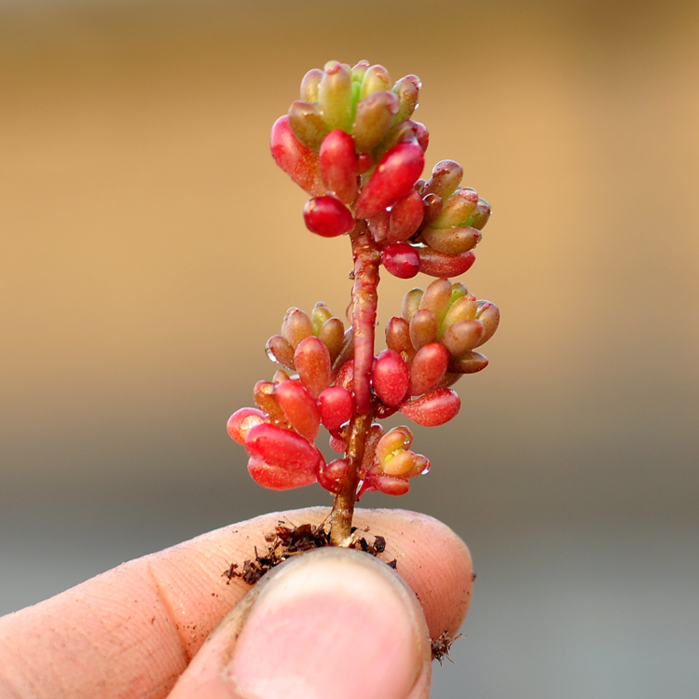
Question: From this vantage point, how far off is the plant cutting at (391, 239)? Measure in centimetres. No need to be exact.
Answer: about 10 centimetres

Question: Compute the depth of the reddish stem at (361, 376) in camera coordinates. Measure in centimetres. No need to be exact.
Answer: about 10 centimetres

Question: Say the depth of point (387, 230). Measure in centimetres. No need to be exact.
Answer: about 10 centimetres

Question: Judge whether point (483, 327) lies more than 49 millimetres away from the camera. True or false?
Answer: true

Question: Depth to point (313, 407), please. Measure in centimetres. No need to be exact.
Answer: about 10 centimetres

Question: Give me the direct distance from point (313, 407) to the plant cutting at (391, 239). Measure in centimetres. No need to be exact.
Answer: about 2 centimetres

